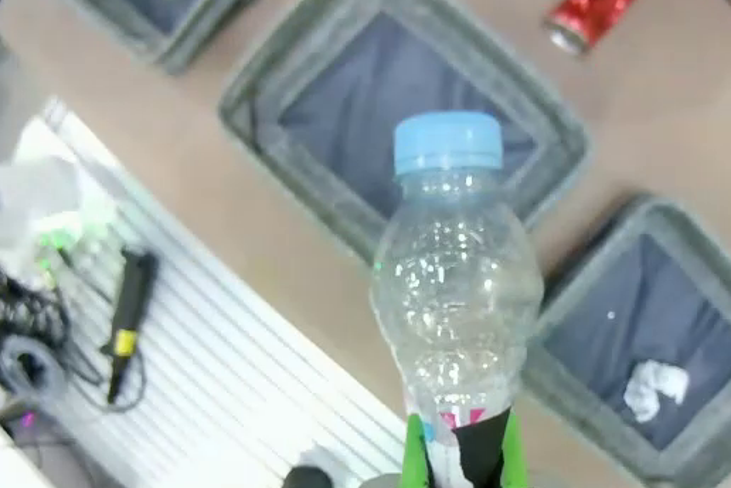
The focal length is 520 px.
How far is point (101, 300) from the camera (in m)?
0.66
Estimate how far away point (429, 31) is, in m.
0.46
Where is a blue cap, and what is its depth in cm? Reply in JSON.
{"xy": [451, 139], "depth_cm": 13.4}
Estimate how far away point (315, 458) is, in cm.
70.8
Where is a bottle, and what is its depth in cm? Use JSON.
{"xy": [458, 287], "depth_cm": 13.1}
